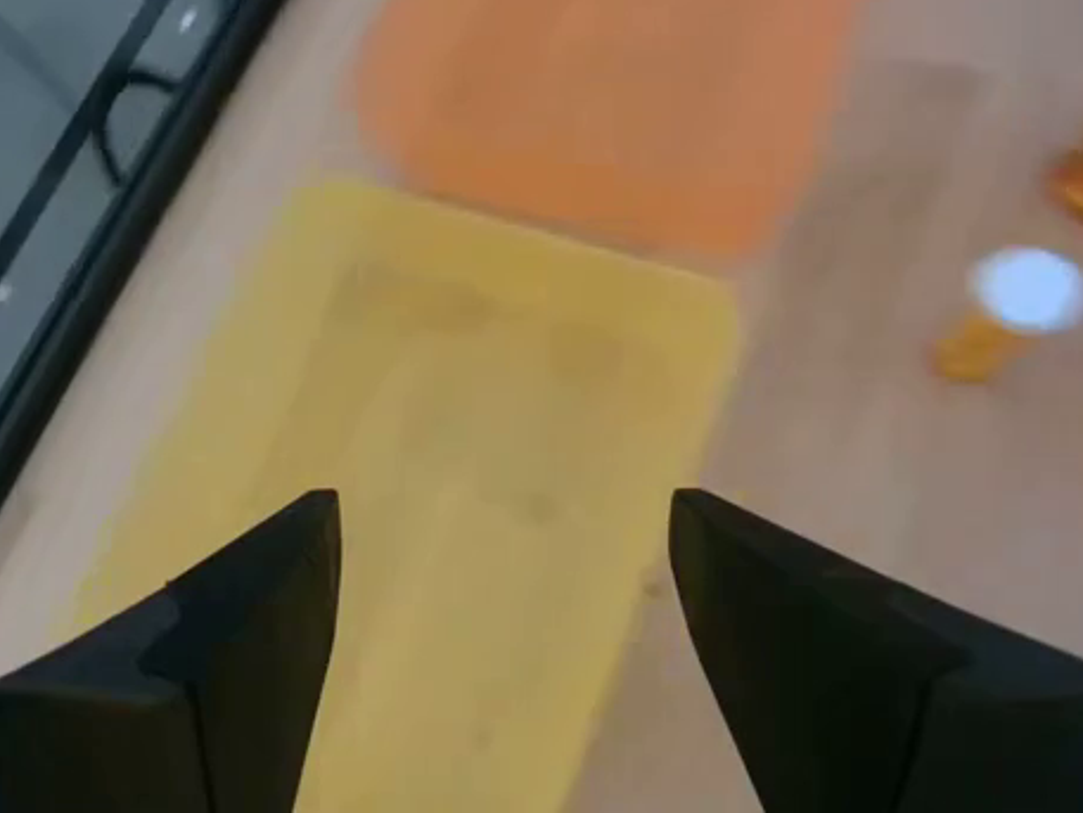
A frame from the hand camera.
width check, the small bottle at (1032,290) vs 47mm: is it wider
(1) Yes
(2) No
(2) No
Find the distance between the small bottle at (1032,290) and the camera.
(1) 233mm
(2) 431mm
(1) 233mm
